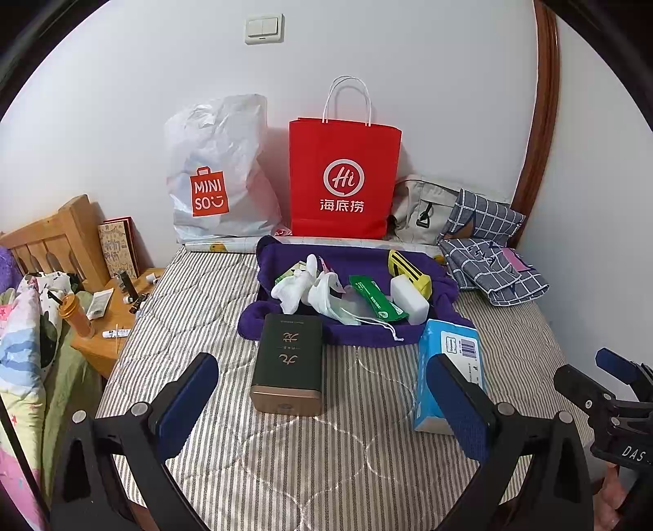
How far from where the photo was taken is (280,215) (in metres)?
0.589

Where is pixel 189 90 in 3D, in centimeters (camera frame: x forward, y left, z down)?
(41.8, 33.0, -48.0)

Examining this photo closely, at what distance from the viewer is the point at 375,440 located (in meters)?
0.270

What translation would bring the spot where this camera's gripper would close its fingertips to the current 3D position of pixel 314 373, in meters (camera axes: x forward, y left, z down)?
(0.145, 0.009, 0.067)

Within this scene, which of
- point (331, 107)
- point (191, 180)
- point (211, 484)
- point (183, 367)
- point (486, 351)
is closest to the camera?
point (211, 484)

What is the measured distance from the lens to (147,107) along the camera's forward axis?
0.421 meters

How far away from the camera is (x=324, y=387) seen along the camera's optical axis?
12.87 inches

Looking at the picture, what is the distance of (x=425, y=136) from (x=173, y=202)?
25.15 inches

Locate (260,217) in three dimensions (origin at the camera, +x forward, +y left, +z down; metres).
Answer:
(0.523, 0.134, -0.146)

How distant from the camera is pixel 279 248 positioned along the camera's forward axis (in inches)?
19.83

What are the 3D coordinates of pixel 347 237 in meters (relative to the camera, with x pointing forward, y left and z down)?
(0.590, -0.060, -0.110)

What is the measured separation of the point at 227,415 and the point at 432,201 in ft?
1.929

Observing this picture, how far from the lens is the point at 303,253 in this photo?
507 millimetres

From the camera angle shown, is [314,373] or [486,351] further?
[486,351]

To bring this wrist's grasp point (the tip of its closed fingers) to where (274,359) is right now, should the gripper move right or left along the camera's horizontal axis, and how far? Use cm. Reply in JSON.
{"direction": "left", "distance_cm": 5.6}

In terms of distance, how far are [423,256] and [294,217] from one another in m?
0.303

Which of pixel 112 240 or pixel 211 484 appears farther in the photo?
pixel 112 240

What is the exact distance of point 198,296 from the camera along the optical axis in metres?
0.438

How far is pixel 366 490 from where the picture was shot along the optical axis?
0.718ft

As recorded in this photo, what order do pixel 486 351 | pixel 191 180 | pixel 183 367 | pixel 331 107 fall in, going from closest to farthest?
pixel 183 367 < pixel 486 351 < pixel 191 180 < pixel 331 107

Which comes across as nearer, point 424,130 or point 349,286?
point 349,286

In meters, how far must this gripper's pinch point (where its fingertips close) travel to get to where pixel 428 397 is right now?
0.205

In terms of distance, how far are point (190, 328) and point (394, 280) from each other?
1.189 ft

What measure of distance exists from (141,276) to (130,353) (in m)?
0.528

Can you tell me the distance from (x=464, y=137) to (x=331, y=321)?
0.611m

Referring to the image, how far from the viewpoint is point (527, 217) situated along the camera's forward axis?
0.606 metres

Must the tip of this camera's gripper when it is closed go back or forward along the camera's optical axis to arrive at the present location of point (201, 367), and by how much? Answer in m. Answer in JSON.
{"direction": "back", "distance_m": 0.039}
